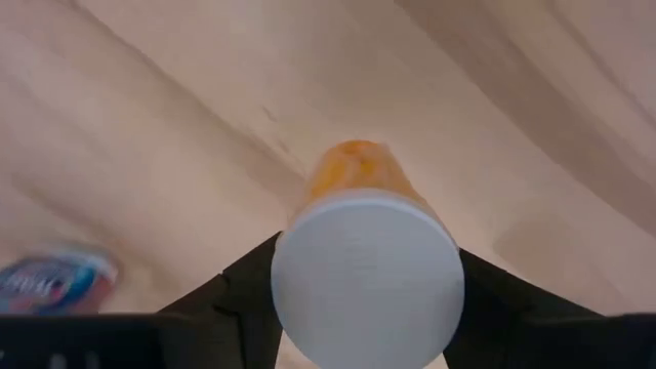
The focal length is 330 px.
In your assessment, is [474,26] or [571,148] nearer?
[474,26]

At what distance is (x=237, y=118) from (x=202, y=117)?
0.022 m

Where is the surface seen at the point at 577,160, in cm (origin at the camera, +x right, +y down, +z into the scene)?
(15.3, -1.6, 20.0)

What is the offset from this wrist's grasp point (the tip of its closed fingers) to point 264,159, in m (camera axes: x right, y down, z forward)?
(-0.049, -0.036, 0.105)

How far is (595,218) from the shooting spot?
21.3 cm

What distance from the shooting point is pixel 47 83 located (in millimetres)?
204

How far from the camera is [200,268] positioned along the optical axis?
0.825 ft

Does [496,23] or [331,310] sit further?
[496,23]

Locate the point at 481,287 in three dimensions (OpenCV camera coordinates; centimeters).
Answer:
(3.3, 2.1, 6.9)

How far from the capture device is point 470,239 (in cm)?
22.5

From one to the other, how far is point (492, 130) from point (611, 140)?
7.0cm

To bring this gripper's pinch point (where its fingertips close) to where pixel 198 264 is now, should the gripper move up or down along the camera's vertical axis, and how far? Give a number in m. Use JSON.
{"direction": "down", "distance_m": 0.041}

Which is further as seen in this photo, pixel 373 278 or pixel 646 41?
pixel 646 41

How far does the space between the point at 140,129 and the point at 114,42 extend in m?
0.052

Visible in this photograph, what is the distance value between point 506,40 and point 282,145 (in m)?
0.139

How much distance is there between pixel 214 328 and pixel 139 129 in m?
0.200

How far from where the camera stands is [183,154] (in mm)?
216

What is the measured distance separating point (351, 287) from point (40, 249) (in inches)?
11.40

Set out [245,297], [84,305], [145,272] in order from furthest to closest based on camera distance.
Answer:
[145,272], [84,305], [245,297]

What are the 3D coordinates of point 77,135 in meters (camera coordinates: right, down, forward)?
(-0.162, -0.033, 0.216)

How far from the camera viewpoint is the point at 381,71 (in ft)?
0.617

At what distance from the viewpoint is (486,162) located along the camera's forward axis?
20.4 centimetres

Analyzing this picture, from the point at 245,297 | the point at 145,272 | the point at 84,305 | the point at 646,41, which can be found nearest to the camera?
the point at 245,297

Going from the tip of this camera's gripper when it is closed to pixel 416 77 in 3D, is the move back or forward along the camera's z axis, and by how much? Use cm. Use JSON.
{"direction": "forward", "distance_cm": 7.9}

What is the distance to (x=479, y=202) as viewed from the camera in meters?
0.214

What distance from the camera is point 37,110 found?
0.211 metres

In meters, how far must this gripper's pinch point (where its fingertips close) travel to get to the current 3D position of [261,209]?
0.130
